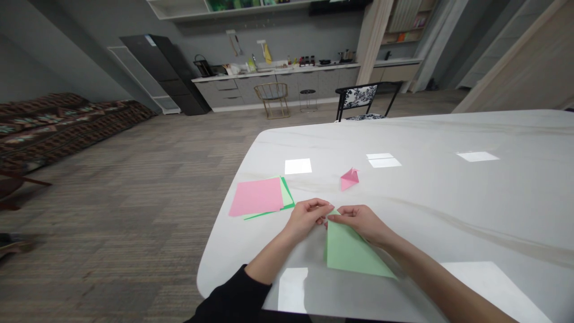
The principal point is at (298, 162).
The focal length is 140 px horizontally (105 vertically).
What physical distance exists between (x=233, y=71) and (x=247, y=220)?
3.84 metres

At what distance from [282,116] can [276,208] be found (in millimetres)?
2771

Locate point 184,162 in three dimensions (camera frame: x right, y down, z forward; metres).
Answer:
(-1.463, -0.006, 1.829)

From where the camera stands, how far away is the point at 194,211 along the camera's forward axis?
1.18 meters

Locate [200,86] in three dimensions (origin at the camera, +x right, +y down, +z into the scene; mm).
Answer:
(-2070, -2184, 3039)

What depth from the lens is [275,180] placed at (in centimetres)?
49.4

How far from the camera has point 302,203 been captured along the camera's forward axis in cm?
32.4

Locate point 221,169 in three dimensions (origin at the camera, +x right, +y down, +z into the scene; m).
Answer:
(-0.848, 0.095, 1.573)

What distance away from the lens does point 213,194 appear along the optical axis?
128.8cm

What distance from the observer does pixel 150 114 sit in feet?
11.41

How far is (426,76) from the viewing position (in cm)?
318.7

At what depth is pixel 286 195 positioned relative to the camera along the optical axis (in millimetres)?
438

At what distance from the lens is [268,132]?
0.77m

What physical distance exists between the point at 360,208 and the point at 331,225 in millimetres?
77

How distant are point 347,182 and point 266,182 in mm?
267

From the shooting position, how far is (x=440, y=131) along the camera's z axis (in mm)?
1888
